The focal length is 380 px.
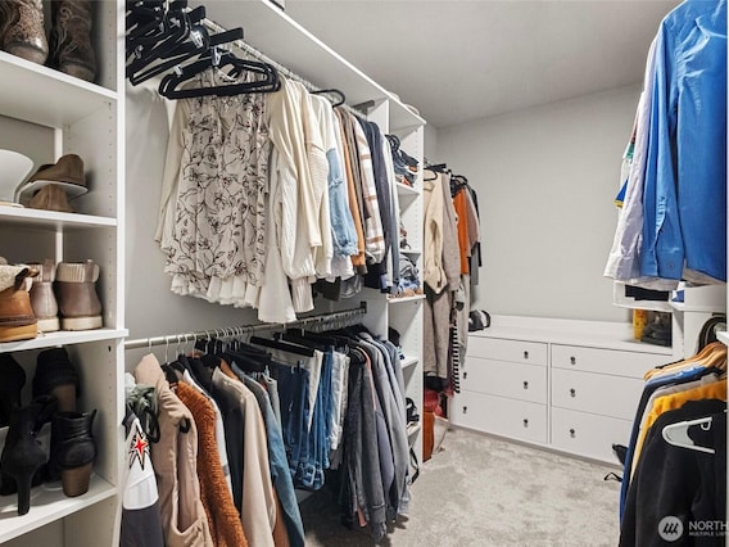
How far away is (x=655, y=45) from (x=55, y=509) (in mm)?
1907

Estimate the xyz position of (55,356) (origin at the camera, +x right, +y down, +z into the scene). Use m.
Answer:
(-0.78, 0.21, 0.97)

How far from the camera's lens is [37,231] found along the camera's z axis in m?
1.04

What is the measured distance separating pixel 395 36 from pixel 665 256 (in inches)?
70.5

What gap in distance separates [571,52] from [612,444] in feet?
7.72

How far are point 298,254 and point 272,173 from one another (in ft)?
0.88

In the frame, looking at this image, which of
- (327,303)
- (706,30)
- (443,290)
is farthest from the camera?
(443,290)

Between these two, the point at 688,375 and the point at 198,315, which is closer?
the point at 688,375

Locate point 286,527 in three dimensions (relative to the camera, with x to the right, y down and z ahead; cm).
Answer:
(-23, 76, 114)

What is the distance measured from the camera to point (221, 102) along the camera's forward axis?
126cm

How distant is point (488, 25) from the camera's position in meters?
1.98

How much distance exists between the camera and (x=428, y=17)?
1.92 meters

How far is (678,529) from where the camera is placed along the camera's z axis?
0.84 metres

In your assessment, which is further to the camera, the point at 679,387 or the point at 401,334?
the point at 401,334

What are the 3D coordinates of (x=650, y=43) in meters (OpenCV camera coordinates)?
(1.60, -1.29, 2.13)

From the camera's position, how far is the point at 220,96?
4.11 ft

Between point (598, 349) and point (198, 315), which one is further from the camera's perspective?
point (598, 349)

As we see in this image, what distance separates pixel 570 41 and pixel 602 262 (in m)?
1.52

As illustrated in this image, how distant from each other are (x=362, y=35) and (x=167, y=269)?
1651 mm

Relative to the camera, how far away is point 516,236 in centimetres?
317

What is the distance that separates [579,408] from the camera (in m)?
2.39

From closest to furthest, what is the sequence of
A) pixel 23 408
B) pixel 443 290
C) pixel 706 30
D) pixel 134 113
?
1. pixel 23 408
2. pixel 706 30
3. pixel 134 113
4. pixel 443 290

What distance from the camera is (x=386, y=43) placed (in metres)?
2.16
